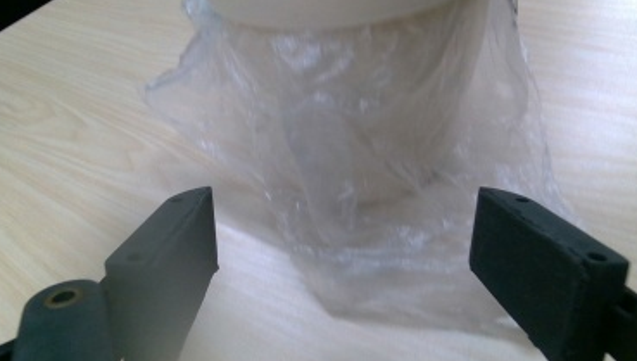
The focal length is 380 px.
Say the depth of the spot at pixel (228, 215). Report lengths in millimeters. A rough figure will do.
245 mm
How far into the scene is the spot at pixel (372, 18), counting from the camera? Report lengths in millimeters. A rough figure will do.
132 mm
which one is more distant the spot at pixel (192, 168) or the spot at pixel (92, 258)
The spot at pixel (192, 168)
Find the distance between the spot at pixel (157, 246) and the camera. Report lengths in millimeters. A rough figure will do.
70 mm
How far back from the lens is the spot at pixel (470, 192)? Report lengths in millimeters. A rough figure will do.
221 mm
Distance from the spot at pixel (192, 168) to the spot at pixel (372, 18)? Report lengths in millimeters. A rough figure will do.
188 mm
I'd like the distance from the camera to the spot at pixel (539, 120). Report lengths in millimeters. A rough figure will do.
243 mm
